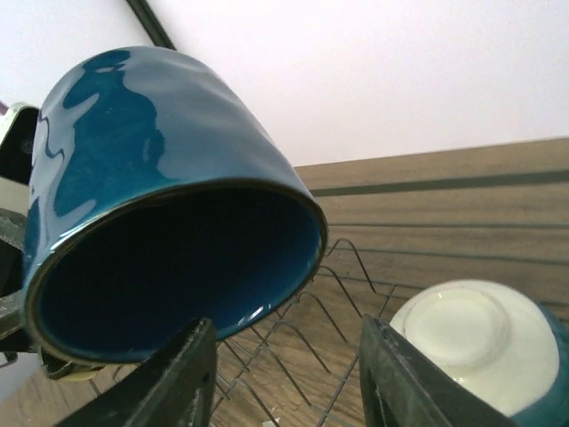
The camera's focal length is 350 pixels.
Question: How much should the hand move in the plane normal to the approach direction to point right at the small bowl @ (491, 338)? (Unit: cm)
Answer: Shift 10.8 centimeters right and 6.5 centimeters down.

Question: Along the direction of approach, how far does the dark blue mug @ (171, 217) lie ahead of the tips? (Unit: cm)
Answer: Around 6.3 centimeters forward.

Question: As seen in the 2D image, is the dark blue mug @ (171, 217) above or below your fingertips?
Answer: In the 2D image, the dark blue mug @ (171, 217) is above the fingertips.

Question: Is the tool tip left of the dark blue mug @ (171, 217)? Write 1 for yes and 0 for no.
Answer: 0

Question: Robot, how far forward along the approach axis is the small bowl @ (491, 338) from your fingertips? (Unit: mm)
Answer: Roughly 66 millimeters.

